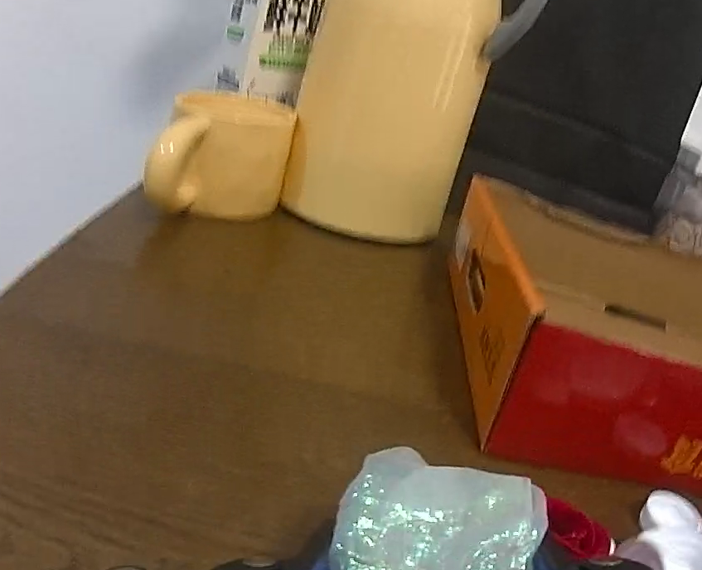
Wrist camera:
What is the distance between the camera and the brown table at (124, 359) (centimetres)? 27.2 cm.
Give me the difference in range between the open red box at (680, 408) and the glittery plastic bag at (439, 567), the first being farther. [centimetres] 12.7 cm.
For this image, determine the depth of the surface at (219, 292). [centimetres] 34.9 cm.
